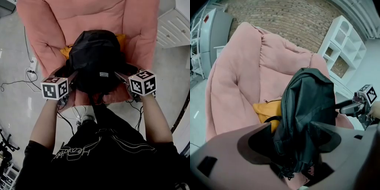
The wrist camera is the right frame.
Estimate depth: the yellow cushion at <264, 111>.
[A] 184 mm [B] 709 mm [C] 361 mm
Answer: A
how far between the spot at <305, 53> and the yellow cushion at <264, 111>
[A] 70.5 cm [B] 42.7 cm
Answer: B
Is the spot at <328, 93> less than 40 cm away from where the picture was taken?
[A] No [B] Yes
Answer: B
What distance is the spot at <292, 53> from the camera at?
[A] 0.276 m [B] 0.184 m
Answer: A
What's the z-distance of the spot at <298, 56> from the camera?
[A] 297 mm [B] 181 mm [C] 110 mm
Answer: A
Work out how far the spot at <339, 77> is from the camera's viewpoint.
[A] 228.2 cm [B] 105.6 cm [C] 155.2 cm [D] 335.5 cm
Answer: B
